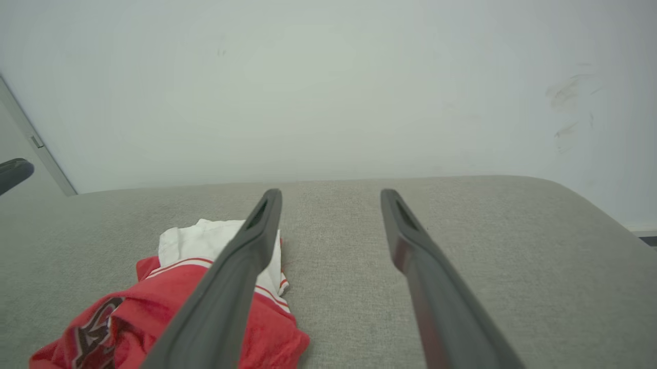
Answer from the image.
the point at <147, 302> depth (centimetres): 15.0
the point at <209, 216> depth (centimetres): 39.8
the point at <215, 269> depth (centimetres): 6.9
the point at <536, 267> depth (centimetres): 26.0
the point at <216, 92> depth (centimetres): 58.2
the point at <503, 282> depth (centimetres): 24.8
